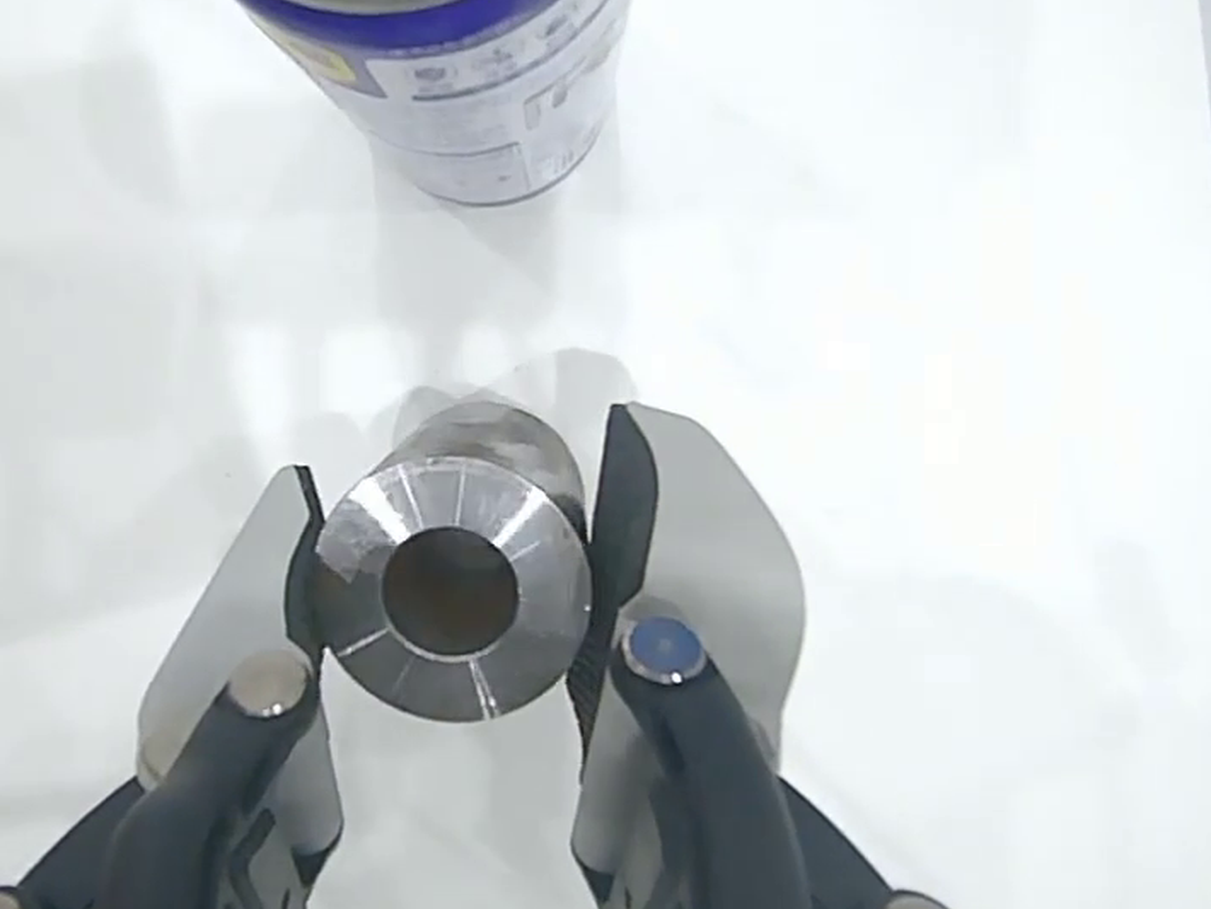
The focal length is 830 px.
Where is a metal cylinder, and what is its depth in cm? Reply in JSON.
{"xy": [451, 584], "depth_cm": 9.9}
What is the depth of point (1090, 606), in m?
0.15
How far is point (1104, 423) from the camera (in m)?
0.15
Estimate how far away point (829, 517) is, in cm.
15.5
